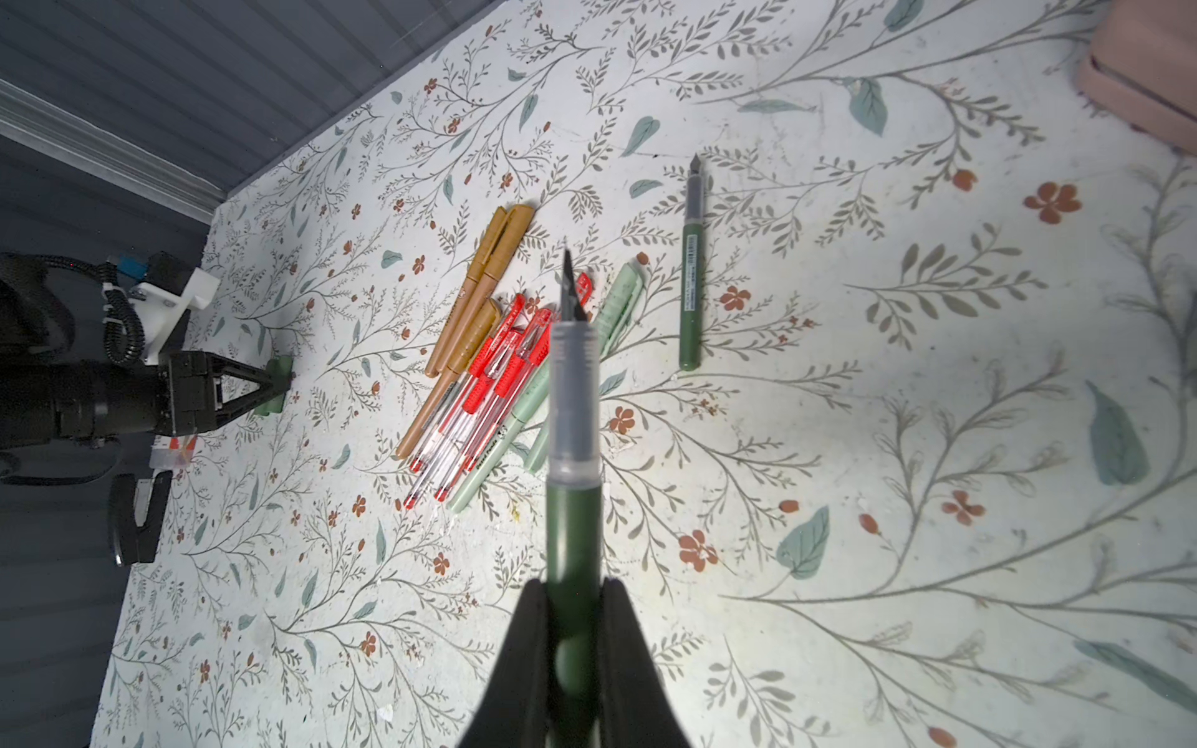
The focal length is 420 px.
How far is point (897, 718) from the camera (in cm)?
16.5
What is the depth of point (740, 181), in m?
0.244
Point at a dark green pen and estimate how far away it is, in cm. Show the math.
Pixel: (692, 232)
Edge pixels: (689, 370), (695, 156)
Span in pixels = sqrt((695 - 689)^2 + (370 - 156)^2) = 214 px
Physical span: about 12.3 cm
Depth = focal length * physical span / span in pixels = 420 * 12.3 / 214 = 24.1 cm
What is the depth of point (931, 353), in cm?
18.4
